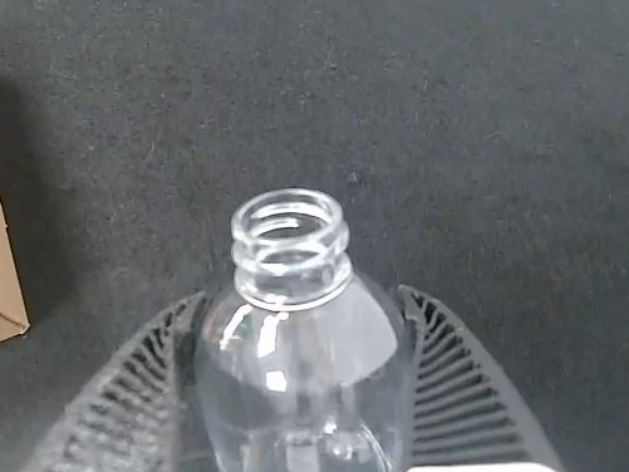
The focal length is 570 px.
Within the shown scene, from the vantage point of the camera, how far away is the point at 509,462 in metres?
0.087

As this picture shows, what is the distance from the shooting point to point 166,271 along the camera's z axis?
0.251 metres

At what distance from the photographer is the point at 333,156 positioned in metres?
0.272

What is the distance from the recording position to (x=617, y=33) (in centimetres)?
29.8

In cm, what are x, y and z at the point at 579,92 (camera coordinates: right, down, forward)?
(13.1, -7.1, 28.3)

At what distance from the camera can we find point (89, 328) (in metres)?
0.242

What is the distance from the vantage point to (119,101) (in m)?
0.289

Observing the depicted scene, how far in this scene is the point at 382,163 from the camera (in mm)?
270

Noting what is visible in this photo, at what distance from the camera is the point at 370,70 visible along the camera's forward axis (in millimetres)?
292

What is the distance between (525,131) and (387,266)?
9.8 cm

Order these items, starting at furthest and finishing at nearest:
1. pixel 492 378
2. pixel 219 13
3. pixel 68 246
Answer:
1. pixel 219 13
2. pixel 68 246
3. pixel 492 378

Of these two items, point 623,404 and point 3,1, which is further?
point 3,1

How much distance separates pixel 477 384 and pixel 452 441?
1.4cm

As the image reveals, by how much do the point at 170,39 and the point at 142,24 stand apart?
0.019 metres

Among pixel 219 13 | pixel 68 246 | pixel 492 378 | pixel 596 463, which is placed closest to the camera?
pixel 492 378

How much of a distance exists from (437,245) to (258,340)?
149 mm

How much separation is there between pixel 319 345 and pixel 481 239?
15.4 cm

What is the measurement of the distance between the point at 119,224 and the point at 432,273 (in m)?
0.143

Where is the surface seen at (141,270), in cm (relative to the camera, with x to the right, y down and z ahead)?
(-7.7, 1.5, 25.2)

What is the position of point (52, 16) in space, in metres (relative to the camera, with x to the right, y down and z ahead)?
(-0.143, -0.120, 0.313)

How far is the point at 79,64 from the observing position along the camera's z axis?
11.76 inches

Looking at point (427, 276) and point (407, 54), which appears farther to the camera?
point (407, 54)

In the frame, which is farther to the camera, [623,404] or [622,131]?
[622,131]
